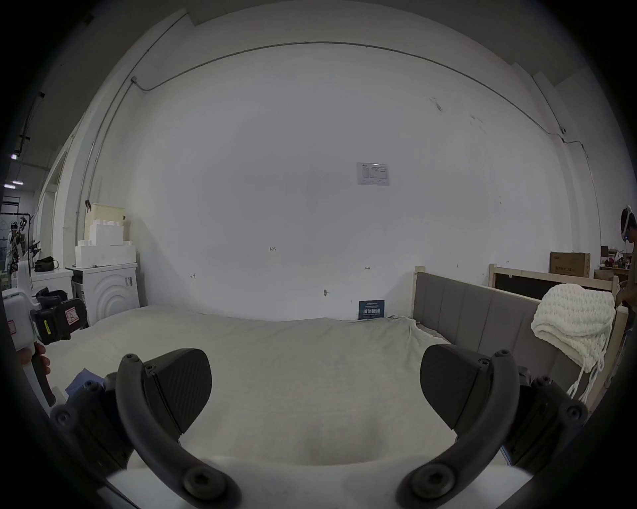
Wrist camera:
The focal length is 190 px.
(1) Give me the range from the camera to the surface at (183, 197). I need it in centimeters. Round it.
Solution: Roughly 120 cm
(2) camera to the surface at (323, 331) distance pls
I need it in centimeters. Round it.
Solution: Roughly 99 cm
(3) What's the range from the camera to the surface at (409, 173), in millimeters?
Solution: Roughly 1177 mm
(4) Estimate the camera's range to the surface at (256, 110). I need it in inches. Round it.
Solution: Roughly 46 in
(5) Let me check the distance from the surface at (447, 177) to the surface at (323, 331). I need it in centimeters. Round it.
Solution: Roughly 143 cm
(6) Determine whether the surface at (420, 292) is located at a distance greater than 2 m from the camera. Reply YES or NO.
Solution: NO
